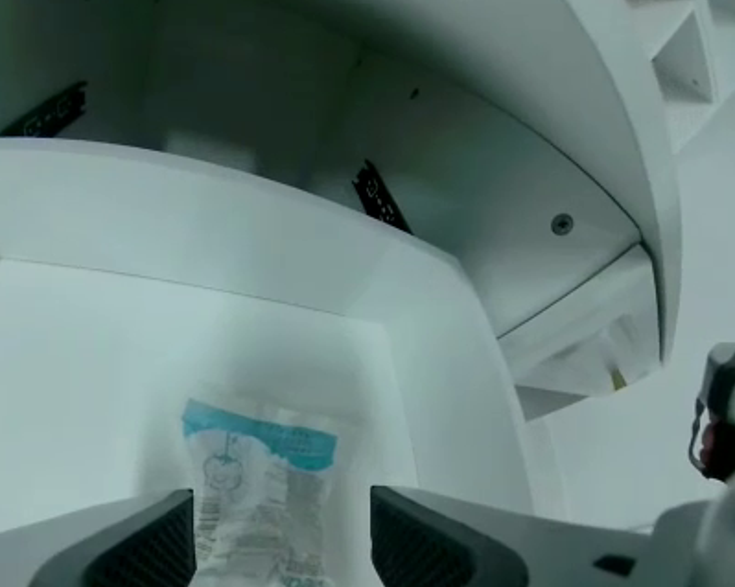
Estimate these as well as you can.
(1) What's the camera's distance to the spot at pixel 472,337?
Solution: around 178 mm
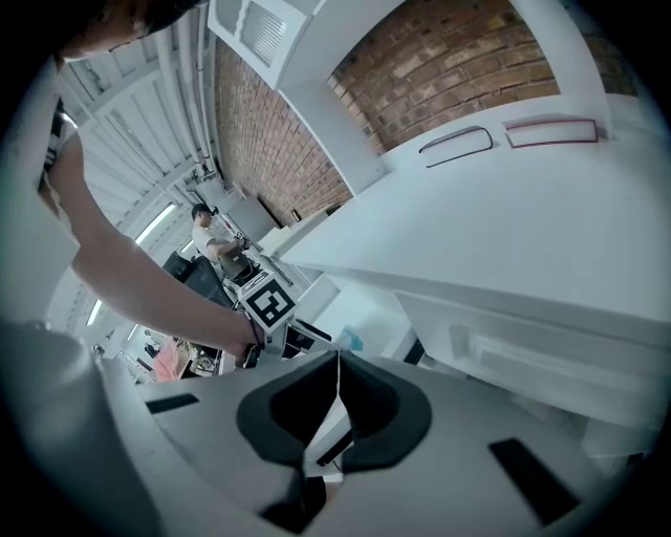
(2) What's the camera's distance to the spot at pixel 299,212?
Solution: around 1729 mm
